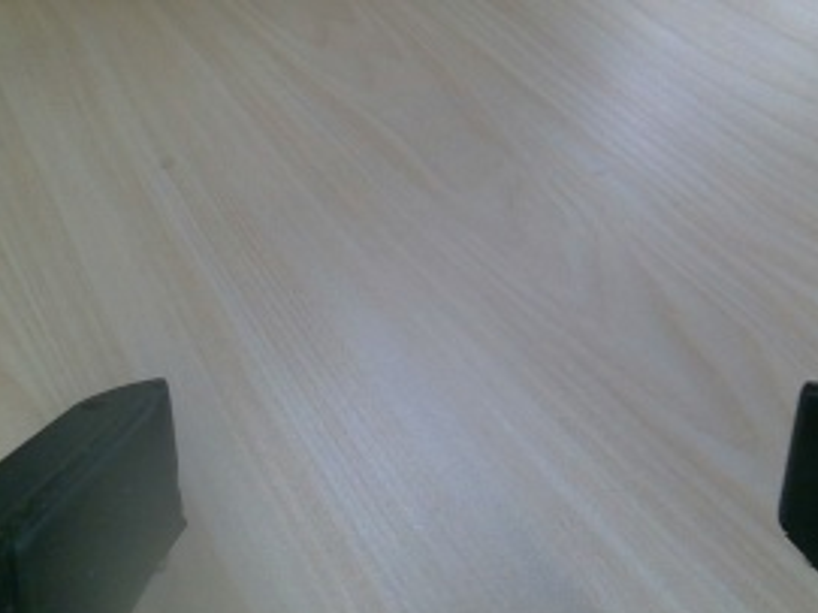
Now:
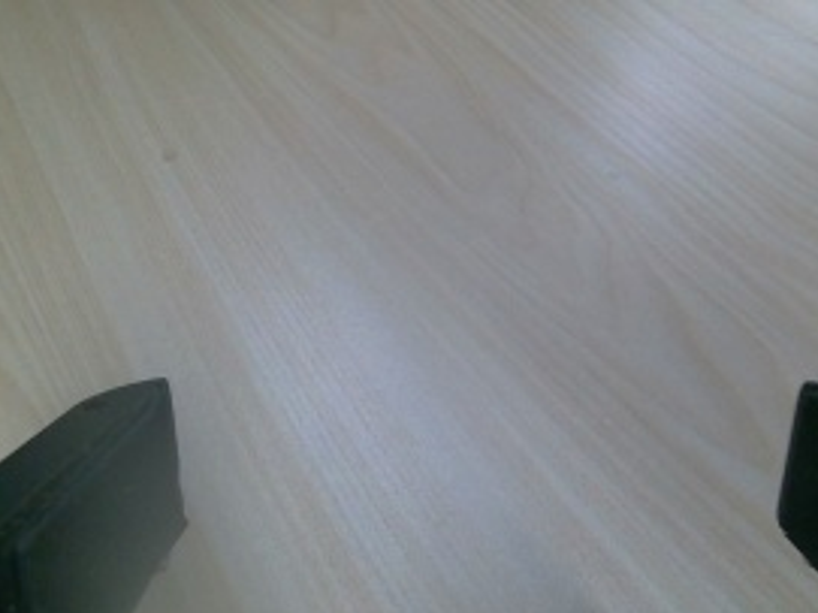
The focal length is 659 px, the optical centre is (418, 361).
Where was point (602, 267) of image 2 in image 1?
[589, 260]
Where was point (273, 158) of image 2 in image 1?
[267, 163]
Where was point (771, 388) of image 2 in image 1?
[756, 373]
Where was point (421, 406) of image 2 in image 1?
[414, 398]
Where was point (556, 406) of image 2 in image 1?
[546, 395]
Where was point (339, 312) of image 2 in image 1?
[333, 310]
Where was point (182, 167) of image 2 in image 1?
[179, 174]
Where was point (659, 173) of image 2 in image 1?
[644, 169]
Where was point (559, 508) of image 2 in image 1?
[550, 494]
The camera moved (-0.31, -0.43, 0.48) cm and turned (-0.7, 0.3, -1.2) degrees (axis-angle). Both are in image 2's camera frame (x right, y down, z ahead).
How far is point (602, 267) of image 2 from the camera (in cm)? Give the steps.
In image 1: (589, 260)
Lens distortion: small
Without the rotation = (589, 260) rotated by (0.7, -0.3, 1.2) degrees = (588, 255)
Disparity in x = 588 − 602 = -14 px
Pixels from centre = 588 − 418 = 170 px
Depth = (focal length × move right − pixels from centre × move ahead) / disparity = (659 × (-0.31) − 170 × 0.48) / (-14) = (-204.29 − 81.6) / (-14) = -285.89 / (-14) = 20.4 cm
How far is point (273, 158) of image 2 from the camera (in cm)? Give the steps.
In image 1: (267, 163)
Lens distortion: small
Without the rotation = (267, 163) rotated by (0.7, -0.3, 1.2) degrees = (267, 151)
Disparity in y = 151 − 158 = -7 px, too small to triangulate
Depth by eye ≈ 24.1 cm
